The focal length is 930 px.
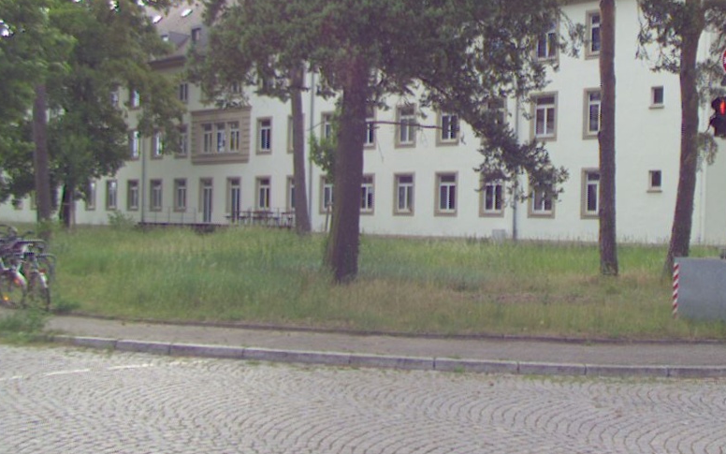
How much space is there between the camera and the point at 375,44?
46.3 ft

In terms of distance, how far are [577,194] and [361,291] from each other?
28.1 meters

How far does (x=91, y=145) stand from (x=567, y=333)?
47025mm

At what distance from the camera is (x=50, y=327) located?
12.4 metres

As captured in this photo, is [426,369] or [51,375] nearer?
[51,375]

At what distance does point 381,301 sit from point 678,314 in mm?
4612

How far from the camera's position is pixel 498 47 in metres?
16.9

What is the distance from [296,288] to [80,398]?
5925mm

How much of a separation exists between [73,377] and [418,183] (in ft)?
132

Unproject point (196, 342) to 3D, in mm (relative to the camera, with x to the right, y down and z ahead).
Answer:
(-1994, 1345, 11474)

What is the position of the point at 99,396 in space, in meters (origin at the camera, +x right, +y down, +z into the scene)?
(-2.20, 1.38, 8.03)

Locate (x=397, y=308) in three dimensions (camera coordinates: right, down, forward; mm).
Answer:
(520, 1142, 13466)

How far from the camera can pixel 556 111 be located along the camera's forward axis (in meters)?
42.6

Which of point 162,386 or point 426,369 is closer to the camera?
point 162,386

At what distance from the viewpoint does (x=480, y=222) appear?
45.7 m

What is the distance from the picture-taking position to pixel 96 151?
5573cm

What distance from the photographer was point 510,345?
11.4 metres

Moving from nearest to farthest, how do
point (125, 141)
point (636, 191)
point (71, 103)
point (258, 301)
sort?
point (258, 301) → point (636, 191) → point (71, 103) → point (125, 141)

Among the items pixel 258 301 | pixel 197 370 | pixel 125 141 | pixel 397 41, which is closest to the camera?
pixel 197 370

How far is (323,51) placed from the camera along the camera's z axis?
446 inches

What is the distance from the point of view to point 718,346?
1157cm

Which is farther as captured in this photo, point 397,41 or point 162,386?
point 397,41

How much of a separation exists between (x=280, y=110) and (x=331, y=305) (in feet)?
145
